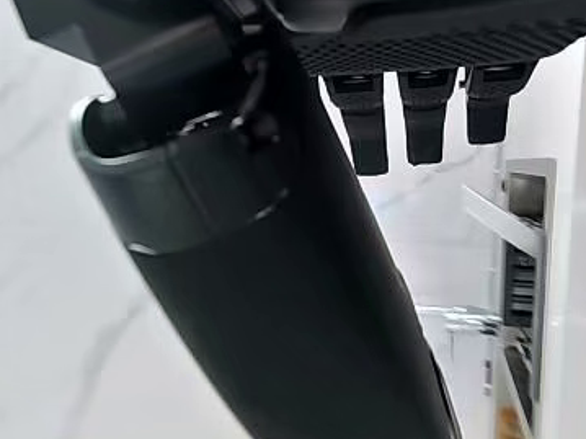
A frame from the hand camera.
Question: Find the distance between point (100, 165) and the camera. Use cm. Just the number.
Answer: 6.1

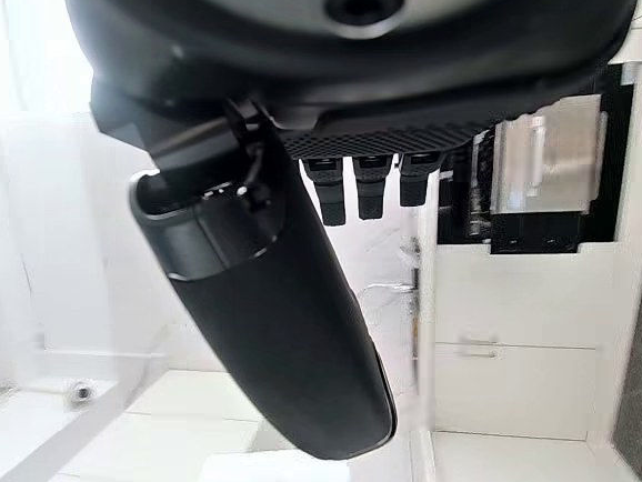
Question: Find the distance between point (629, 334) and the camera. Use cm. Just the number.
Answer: 109.5

